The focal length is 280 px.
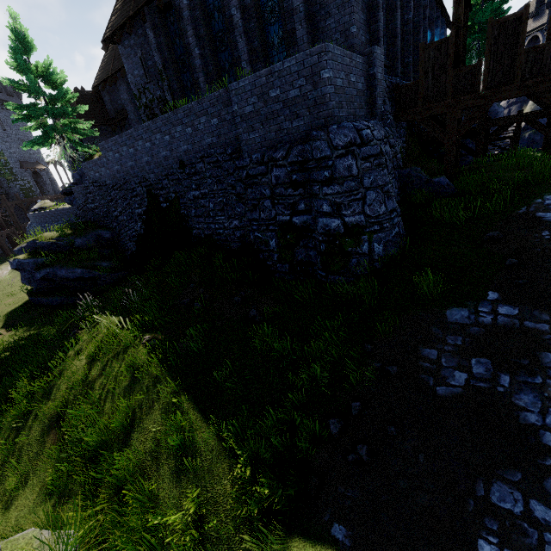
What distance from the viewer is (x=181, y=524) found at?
4.46 meters

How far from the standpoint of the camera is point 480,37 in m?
24.2

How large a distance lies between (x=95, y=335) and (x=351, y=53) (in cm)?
1250

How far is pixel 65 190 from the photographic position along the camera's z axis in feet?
70.4

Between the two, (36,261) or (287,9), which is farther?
(36,261)

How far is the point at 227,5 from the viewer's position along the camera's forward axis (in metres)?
12.3

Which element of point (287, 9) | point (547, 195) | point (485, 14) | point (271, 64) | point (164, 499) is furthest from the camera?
point (485, 14)

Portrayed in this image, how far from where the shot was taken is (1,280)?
2491 centimetres

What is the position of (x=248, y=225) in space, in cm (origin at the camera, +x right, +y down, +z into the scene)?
(-104, -191, 1061)

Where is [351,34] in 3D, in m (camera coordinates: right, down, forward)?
(2.88, -9.12, 10.41)

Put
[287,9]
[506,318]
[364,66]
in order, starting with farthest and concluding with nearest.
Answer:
[287,9] > [364,66] > [506,318]

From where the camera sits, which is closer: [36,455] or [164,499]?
[164,499]

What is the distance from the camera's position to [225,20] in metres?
12.6

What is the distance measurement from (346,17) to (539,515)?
14369mm

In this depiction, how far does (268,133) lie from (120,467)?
955 centimetres

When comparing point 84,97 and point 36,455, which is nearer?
point 36,455

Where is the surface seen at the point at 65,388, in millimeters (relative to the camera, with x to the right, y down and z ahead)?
(-5584, 3003, 7309)

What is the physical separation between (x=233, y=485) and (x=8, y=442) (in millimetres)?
6365

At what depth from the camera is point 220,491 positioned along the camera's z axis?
489 centimetres

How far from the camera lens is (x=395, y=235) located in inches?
306

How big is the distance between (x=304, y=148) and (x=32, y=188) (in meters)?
54.3

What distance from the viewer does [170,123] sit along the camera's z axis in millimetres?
11320

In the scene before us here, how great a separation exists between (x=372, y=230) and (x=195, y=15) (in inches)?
563
